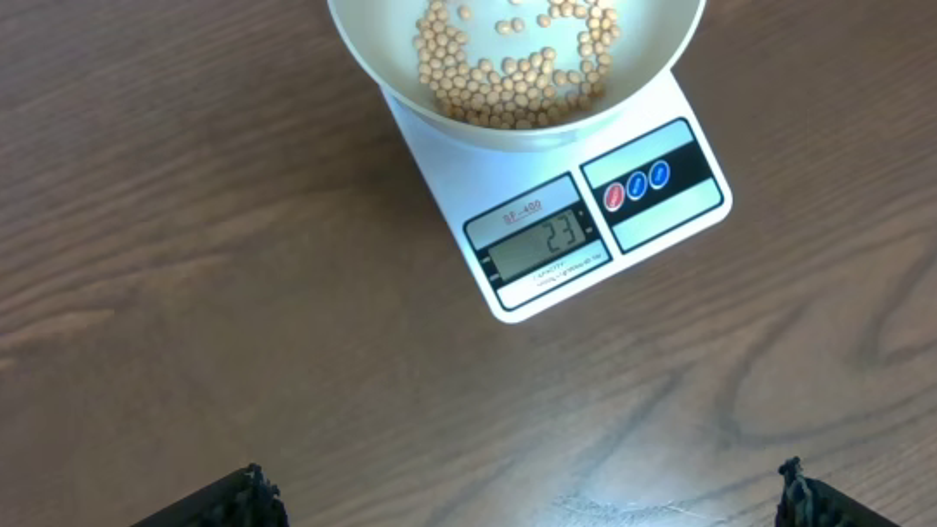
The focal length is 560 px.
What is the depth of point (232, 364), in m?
0.320
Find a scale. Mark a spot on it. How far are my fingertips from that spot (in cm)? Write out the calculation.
Where the fingertips would meet: at (529, 512), depth ≈ 9.5 cm
Scale: at (562, 214), depth ≈ 31.3 cm
Forward = object depth - fingertip depth = 31.3 - 9.5 = 21.8 cm
Right of the fingertips ≈ 1.6 cm
Down from the fingertips ≈ -8.8 cm
Total distance = √(forward² + right² + down²) = √(21.8² + 1.6² + (-8.8)²) = 23.6 cm
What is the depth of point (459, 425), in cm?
31.9
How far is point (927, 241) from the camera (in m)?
0.334
